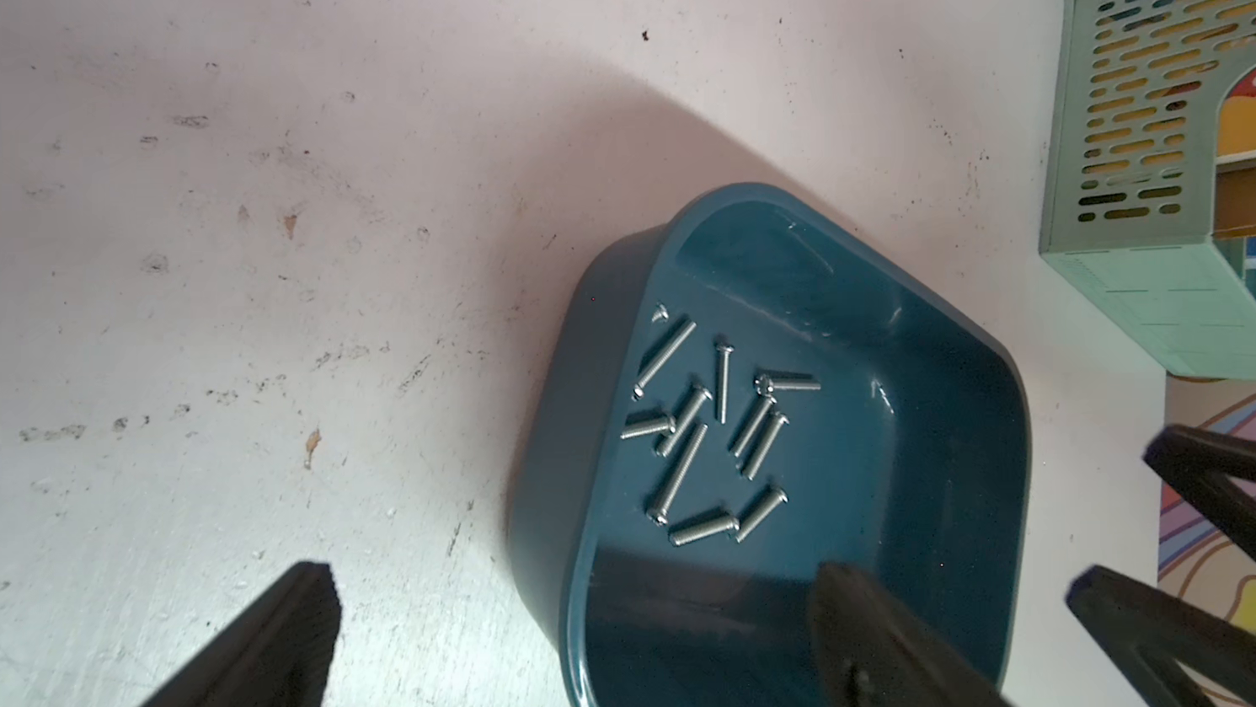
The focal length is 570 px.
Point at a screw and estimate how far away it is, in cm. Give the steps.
Position in the image: (694, 444)
Endpoints: (655, 521), (697, 423)
Size in the image = √((697 − 655)² + (521 − 423)²) = 107 px
Actual size ≈ 4.2 cm
Distance from the camera = focal length × actual size ÷ size in the image = 570 × 4.2 ÷ 107 = 22.4 cm
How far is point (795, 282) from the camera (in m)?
0.24
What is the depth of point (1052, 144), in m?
0.44
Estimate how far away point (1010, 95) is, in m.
0.41
